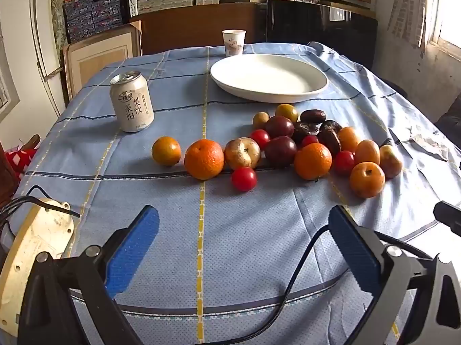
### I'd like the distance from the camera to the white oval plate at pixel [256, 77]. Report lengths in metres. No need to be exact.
Roughly 0.47 m.

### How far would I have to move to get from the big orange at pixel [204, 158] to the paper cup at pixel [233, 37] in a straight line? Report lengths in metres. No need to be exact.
Approximately 0.48 m.

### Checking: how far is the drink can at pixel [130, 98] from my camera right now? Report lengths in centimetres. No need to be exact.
About 27 cm from the camera.

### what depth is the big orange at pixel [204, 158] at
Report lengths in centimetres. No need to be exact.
I'd say 22 cm.

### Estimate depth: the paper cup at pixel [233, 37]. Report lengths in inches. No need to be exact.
Close to 22 in.

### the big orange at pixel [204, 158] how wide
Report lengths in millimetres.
About 44 mm across.

